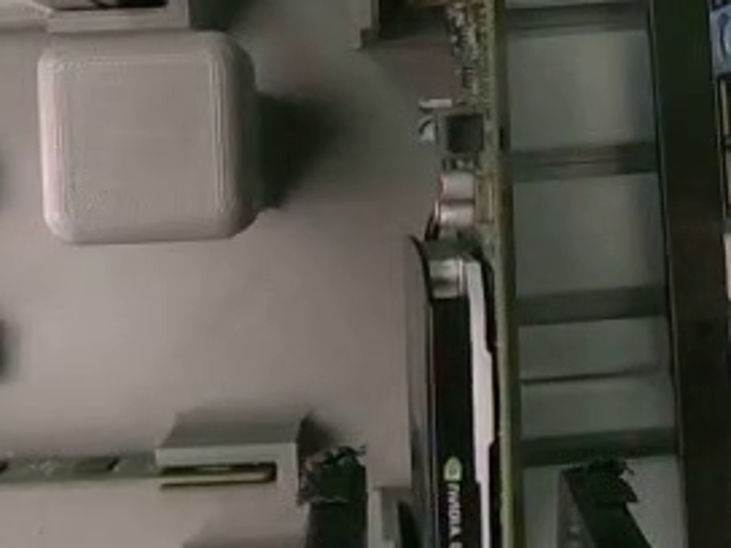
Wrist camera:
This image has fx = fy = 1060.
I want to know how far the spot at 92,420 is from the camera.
29.4 cm

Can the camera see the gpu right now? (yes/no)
yes

